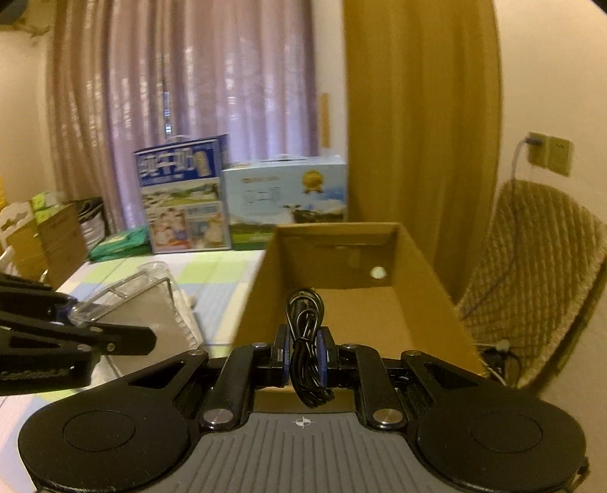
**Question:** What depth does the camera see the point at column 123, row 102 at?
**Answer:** about 129.6 centimetres

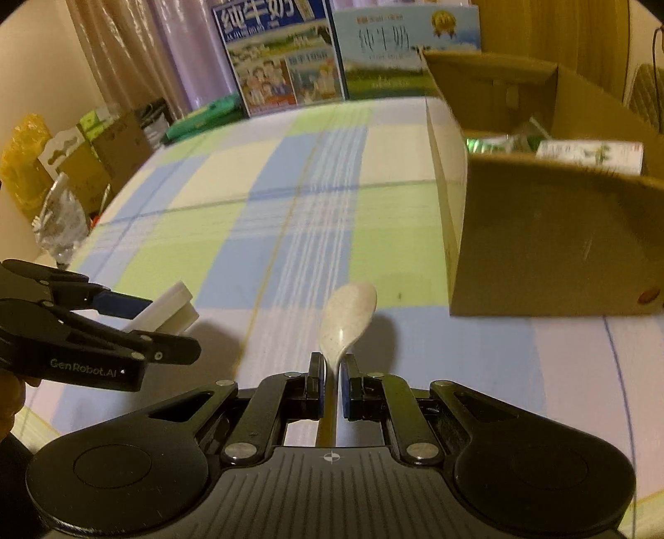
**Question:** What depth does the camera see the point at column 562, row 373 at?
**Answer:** about 16.6 centimetres

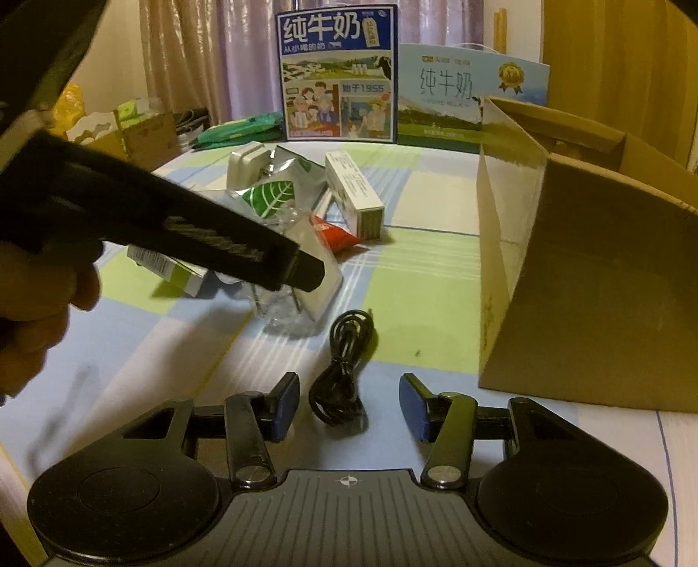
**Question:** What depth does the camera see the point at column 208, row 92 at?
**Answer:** about 131.7 centimetres

